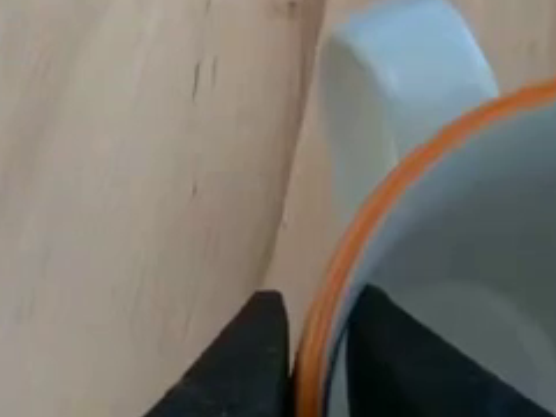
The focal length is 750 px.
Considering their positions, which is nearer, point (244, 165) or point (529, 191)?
point (529, 191)

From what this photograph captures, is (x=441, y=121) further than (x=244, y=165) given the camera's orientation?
No

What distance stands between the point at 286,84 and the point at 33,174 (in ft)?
0.23

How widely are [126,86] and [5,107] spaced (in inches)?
1.26

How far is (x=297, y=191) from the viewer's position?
19.6 cm

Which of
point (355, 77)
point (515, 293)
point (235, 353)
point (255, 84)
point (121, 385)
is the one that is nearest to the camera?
point (235, 353)

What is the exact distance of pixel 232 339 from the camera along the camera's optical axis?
0.09 meters

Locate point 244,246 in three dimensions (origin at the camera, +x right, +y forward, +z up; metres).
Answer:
(-0.009, 0.190, -0.010)

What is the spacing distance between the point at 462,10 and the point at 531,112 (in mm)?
133

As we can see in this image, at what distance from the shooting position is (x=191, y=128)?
19.8 centimetres

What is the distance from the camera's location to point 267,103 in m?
0.20

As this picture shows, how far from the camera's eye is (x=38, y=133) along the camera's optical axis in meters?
0.19

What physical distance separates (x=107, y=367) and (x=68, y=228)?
0.04 meters

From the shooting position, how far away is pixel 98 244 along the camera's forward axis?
0.612 feet

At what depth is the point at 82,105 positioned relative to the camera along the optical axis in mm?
197

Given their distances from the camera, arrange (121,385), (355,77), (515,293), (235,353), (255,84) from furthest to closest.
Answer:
(255,84) → (121,385) → (515,293) → (355,77) → (235,353)

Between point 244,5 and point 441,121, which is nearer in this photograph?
point 441,121

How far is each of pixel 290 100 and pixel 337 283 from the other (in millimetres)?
121

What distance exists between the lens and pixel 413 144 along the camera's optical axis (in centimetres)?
9.9

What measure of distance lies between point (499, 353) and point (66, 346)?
0.10 meters

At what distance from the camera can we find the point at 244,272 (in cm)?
18.8

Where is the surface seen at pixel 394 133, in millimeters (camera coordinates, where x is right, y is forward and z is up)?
(15, 99, 10)

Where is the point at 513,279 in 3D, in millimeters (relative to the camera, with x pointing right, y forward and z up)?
(39, 127, -12)
